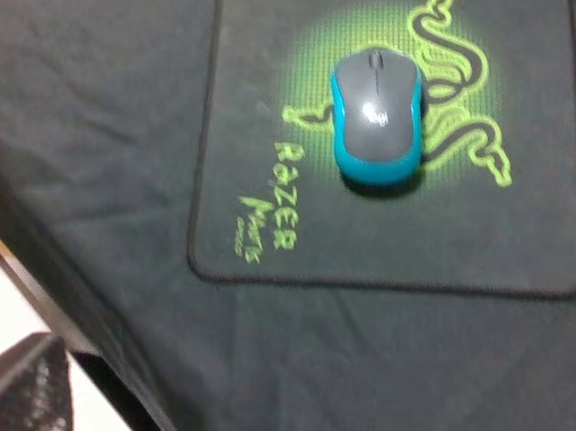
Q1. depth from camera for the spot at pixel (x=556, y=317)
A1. About 39.5 cm.

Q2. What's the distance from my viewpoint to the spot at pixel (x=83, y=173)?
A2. About 44.8 cm.

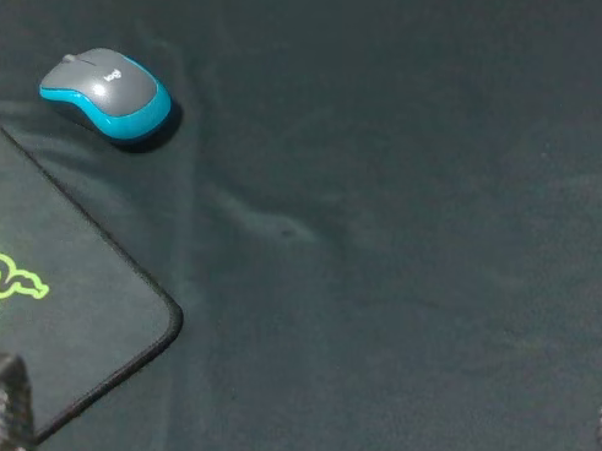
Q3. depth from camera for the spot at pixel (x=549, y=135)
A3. About 48.5 cm.

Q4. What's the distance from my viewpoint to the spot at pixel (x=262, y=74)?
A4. About 53.0 cm.

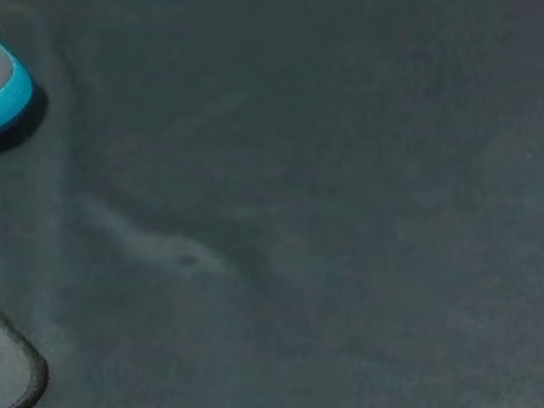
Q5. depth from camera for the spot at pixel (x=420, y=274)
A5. About 43.5 cm.

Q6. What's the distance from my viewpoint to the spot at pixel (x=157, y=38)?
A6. About 53.8 cm.

